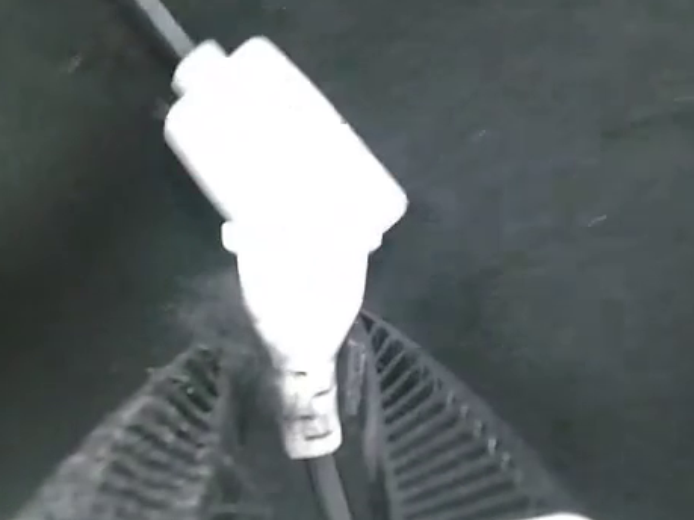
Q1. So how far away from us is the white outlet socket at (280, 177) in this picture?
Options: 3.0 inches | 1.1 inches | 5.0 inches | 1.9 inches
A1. 5.0 inches

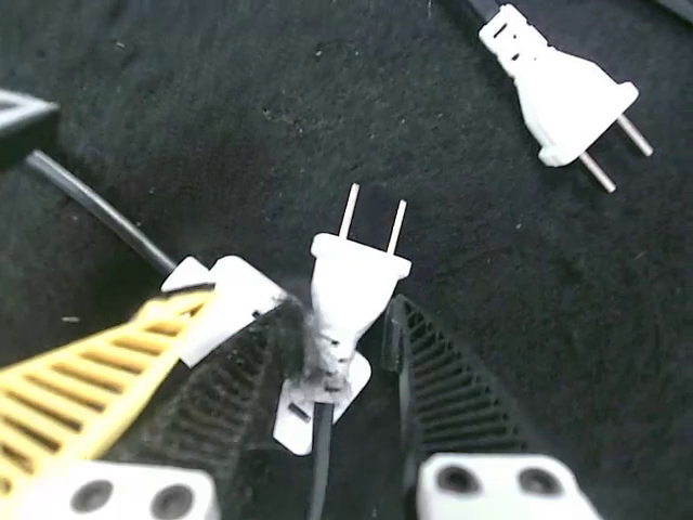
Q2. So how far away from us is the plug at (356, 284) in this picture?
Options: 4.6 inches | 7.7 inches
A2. 4.6 inches

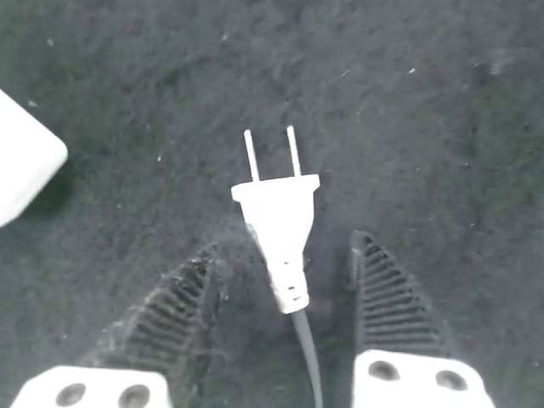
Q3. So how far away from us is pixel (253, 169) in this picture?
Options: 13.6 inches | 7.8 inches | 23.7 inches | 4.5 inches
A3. 4.5 inches

